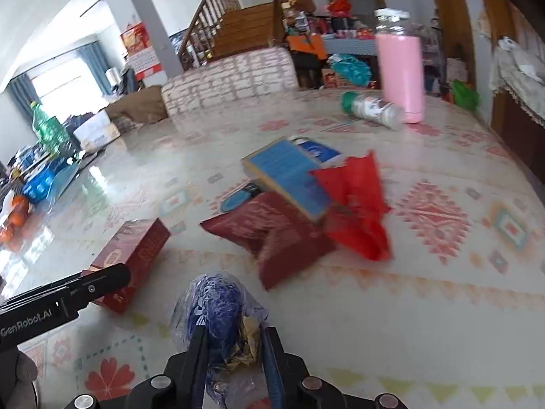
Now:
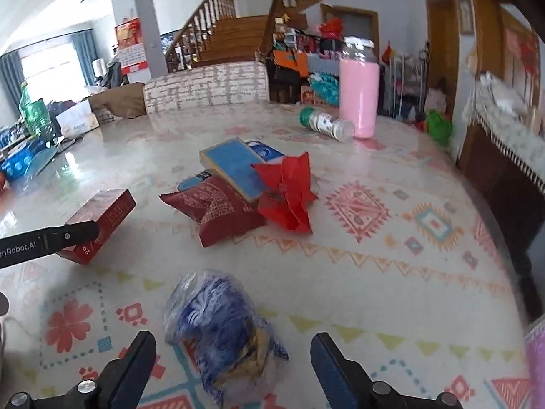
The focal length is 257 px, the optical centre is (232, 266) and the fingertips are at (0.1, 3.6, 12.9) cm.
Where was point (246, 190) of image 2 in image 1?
[307, 207]
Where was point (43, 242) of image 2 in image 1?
[61, 308]
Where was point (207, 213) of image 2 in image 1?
[266, 246]
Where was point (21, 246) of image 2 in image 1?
[34, 317]
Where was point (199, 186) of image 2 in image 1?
[251, 208]
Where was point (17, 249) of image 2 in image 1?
[29, 321]
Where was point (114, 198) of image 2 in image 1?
[144, 231]
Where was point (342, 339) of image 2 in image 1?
[434, 399]
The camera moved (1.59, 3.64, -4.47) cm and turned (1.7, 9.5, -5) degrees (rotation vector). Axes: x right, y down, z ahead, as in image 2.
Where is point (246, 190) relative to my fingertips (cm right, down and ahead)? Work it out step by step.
Match in image 1: (307, 207)
Lens distortion: small
Corrected for the turn = (307, 207) rotated by (-1.7, -9.5, 5) degrees = (267, 222)
Parallax in y = 222 - 190 = 32 px
Pixels from centre = 222 - 266 = -44 px
Depth = (focal length × move down - pixels from centre × move ahead) / parallax = (257 × 3.64 - (-44) × (-4.47)) / 32 = (935.48 - 196.68) / 32 = 738.8 / 32 = 23.1 cm
Right of the camera ≈ 1.3 cm
Down from the camera ≈ -7.0 cm
From the fingertips = (right, down, depth) - fingertips = (1.3, -7.0, 23.1) - (0.1, 3.6, 12.9) = (1.2, -10.6, 10.2) cm
Would the fingertips close on that exact spot? no
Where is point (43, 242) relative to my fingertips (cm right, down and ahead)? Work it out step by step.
Match in image 1: (61, 308)
Lens distortion: too large to triangulate
Depth ≈ 13.8 cm
Right of the camera ≈ -12.7 cm
Down from the camera ≈ -1.6 cm
From the fingertips = (right, down, depth) - fingertips = (-12.7, -1.6, 13.8) - (0.1, 3.6, 12.9) = (-12.8, -5.2, 0.9) cm
Would the fingertips close on that exact spot? no
